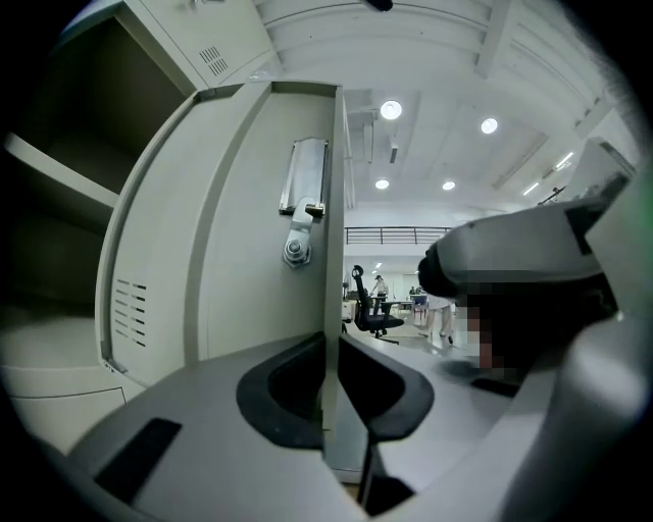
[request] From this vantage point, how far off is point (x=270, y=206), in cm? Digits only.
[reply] 14
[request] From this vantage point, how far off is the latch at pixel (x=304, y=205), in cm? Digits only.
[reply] 13
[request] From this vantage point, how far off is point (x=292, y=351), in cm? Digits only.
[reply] 8
